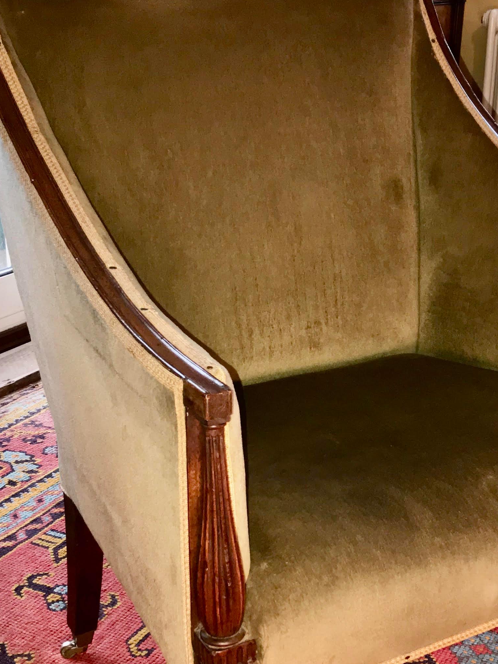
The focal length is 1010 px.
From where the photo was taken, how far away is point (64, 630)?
1.60 m

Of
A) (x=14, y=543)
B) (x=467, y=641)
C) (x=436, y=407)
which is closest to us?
(x=436, y=407)

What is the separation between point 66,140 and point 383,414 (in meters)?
0.51

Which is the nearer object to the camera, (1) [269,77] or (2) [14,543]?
(1) [269,77]

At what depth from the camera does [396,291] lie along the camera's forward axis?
151 centimetres

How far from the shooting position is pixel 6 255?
9.59 feet

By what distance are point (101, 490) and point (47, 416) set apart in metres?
1.32

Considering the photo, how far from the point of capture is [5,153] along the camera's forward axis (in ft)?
3.80

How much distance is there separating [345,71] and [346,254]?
0.26 meters

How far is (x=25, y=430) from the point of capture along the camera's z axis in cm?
233

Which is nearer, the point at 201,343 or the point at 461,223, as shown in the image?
the point at 201,343

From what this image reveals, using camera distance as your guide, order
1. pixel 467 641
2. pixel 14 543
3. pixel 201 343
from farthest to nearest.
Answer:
pixel 14 543
pixel 467 641
pixel 201 343

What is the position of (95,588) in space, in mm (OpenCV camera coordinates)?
(-227, 381, 1500)

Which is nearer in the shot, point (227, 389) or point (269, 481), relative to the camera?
point (227, 389)

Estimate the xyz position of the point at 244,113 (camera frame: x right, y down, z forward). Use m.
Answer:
(0.00, -0.29, 1.38)

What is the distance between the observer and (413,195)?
60.0 inches

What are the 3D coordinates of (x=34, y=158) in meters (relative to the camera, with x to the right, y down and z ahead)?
(-0.23, -0.19, 1.14)

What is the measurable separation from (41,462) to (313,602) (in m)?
1.34

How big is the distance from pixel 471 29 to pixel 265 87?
2.15 meters

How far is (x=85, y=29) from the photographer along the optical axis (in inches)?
50.4

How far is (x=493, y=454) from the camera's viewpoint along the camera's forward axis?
1.13 metres

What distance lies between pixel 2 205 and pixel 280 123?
0.39m

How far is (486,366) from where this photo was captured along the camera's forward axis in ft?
4.81
